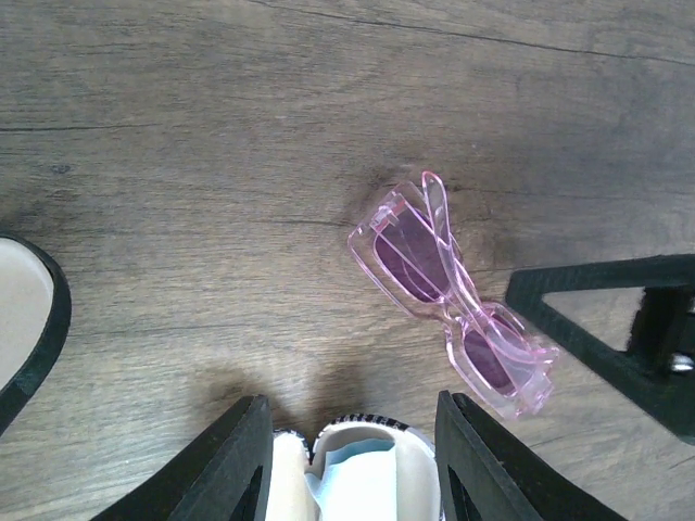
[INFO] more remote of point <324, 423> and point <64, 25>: point <324, 423>
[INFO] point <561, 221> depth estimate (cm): 25
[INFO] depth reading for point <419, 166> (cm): 21
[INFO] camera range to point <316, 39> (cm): 18
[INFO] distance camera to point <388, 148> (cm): 20
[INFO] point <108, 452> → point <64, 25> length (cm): 16
